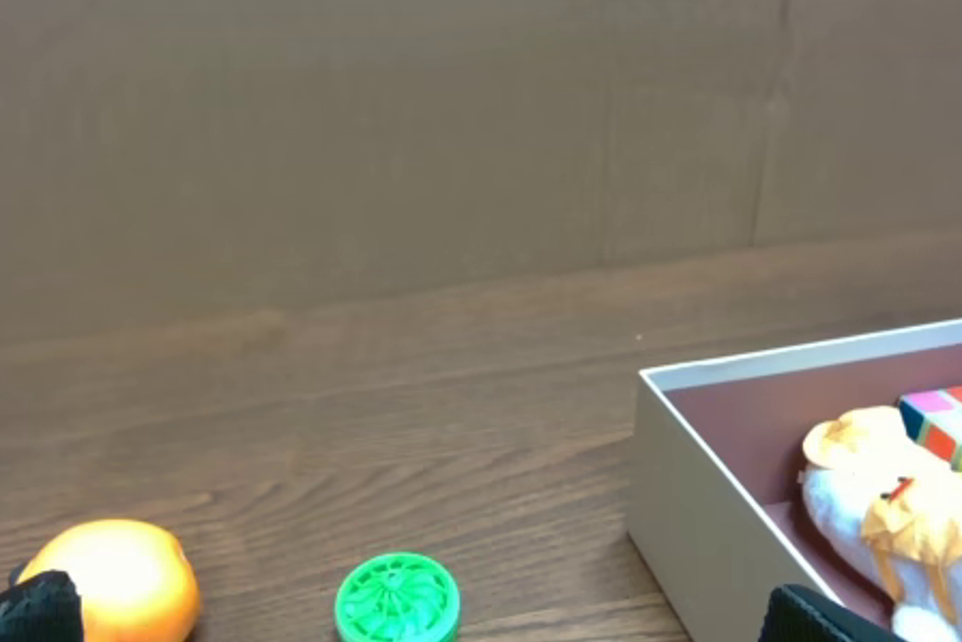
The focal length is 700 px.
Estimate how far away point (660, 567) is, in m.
0.301
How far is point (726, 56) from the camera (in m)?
0.561
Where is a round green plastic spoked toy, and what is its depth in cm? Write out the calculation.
Location: (396, 595)
Edges: (336, 619), (458, 619)
Apparent size = 458 − 336 = 122 px
Real size ≈ 4.9 cm
Depth = focal length × real size / apparent size = 700 × 4.9 / 122 = 28.1 cm
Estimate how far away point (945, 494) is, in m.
0.263
